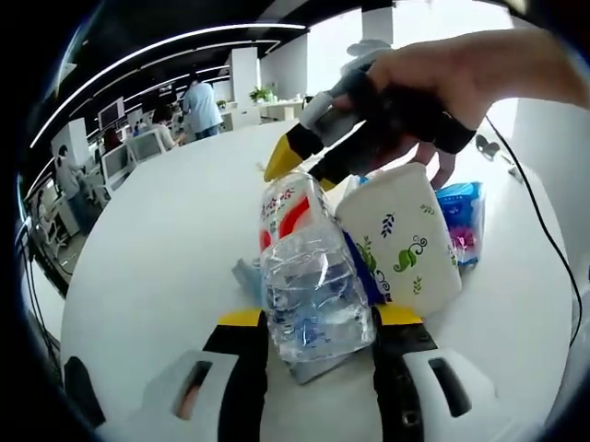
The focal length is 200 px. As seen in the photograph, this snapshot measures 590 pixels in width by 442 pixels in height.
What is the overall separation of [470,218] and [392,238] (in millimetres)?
92

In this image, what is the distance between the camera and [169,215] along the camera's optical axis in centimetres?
24.2

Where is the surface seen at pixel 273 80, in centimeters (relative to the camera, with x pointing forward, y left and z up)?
(443.7, 115.7, 427.2)

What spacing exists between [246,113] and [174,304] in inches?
123.56

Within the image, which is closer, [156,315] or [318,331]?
[318,331]

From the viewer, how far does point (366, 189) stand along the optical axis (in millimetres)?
104

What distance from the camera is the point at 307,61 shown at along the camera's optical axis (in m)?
3.194

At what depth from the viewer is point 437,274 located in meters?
0.089

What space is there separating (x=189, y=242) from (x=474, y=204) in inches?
11.48

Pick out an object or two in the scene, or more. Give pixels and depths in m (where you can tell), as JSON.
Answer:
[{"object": "blue patterned packet", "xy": [464, 221], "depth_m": 0.125}, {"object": "crumpled clear plastic water bottle", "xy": [309, 276]}, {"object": "round white table", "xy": [166, 239], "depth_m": 0.198}]

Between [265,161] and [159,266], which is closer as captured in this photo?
[159,266]

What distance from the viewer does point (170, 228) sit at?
0.216 m

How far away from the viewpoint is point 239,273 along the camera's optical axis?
16.4 cm

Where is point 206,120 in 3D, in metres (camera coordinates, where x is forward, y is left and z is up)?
(1.847, 1.298, 1.294)

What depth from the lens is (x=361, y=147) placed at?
152mm

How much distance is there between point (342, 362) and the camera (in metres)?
0.104

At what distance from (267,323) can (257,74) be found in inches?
232.54
